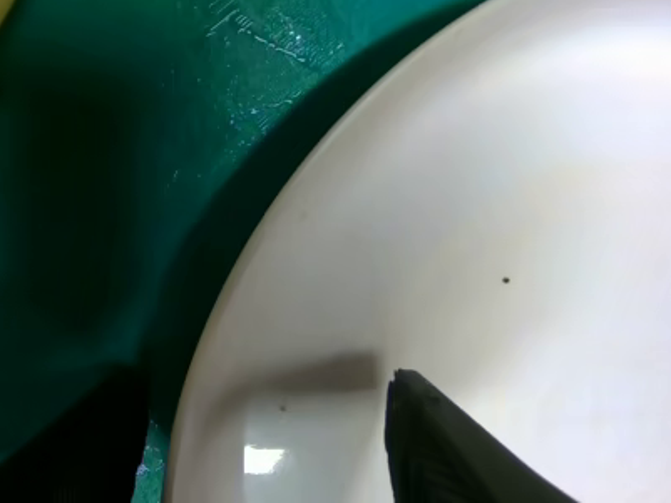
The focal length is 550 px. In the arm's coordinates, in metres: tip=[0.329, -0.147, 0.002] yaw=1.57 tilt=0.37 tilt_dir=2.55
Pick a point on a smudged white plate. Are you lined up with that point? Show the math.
Smudged white plate: pixel (526, 241)
Going straight down, the gripper lands at: (261, 395)
Gap right in the picture ≈ 0.052 m
Gap up in the picture ≈ 0.026 m
Picture right, in the arm's axes = (cos(yaw), sin(yaw)) = (cos(1.57), sin(1.57)) = (0.001, 1.000)
Picture up, in the arm's axes = (-sin(yaw), cos(yaw)) = (-1.000, 0.001)
Move = gap right · picture right + gap up · picture up = 0.052 · (0.001, 1.000) + 0.026 · (-1.000, 0.001) = (-0.026, 0.052) m
Target = tip + move = (0.329, -0.147) + (-0.026, 0.052) = (0.303, -0.095) m
Distance to move = √((-0.026)² + 0.052²) = 0.058 m
Lined up (within 0.02 m)? 0.058 ≥ 0.02, so no
